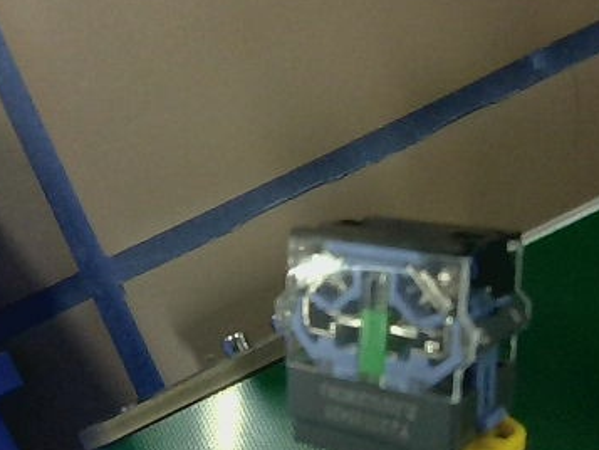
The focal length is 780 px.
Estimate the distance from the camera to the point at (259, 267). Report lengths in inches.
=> 10.4
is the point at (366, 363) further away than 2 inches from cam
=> yes
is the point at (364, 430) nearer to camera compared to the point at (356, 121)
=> yes
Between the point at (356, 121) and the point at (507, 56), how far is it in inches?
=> 2.2
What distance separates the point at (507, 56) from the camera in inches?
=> 10.3
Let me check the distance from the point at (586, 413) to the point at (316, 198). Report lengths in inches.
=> 4.6
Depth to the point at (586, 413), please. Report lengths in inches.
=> 7.3
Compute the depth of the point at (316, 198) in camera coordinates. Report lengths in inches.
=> 10.4
